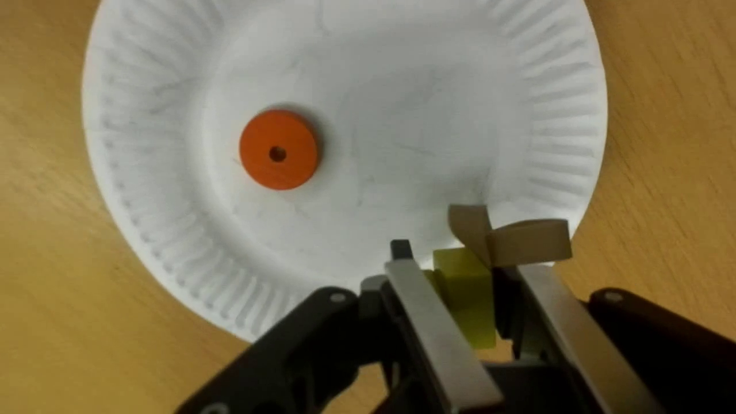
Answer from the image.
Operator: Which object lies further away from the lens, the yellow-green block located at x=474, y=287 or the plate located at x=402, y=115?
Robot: The plate.
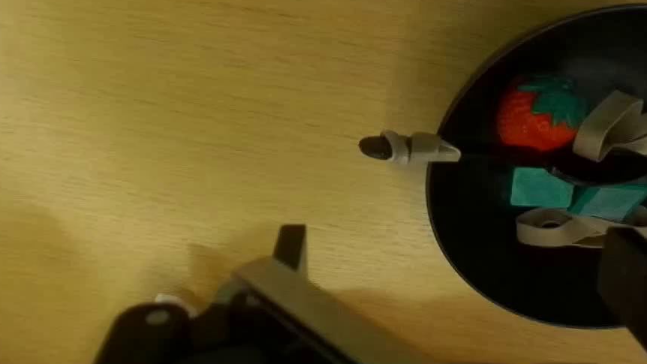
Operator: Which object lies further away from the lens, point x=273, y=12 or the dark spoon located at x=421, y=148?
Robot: Point x=273, y=12.
